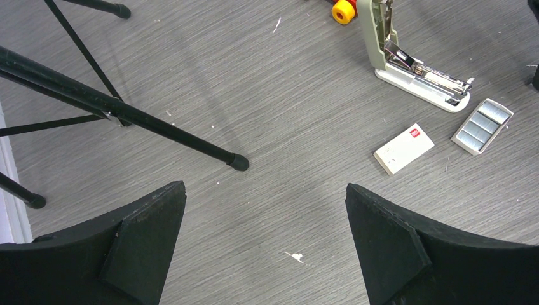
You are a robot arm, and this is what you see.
whats the distance gripper tips -> the yellow wheel
[mm]
About 275 millimetres straight-line.
Say the depth of the black stand leg at pixel (34, 200). [mm]
Estimated at 358 millimetres.
With 300 millimetres more along my pointing direction, would I still be short of the stapler? Return a boolean.
false
Lateral offset, tool tip to the small white box at pixel (410, 144) in mm?
156 millimetres right to line up with the small white box at pixel (410, 144).
Is the stapler left or right of the gripper, and by how much in mm?
About 146 millimetres right.
